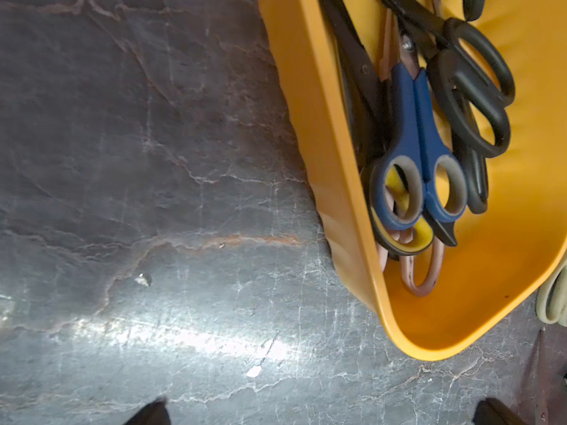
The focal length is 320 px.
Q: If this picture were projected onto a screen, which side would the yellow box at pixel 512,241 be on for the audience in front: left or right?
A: right
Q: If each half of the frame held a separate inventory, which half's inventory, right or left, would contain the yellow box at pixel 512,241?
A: right
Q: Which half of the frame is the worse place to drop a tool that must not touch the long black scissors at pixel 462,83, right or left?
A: right
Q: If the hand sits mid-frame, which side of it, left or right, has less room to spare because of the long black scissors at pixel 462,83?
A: right
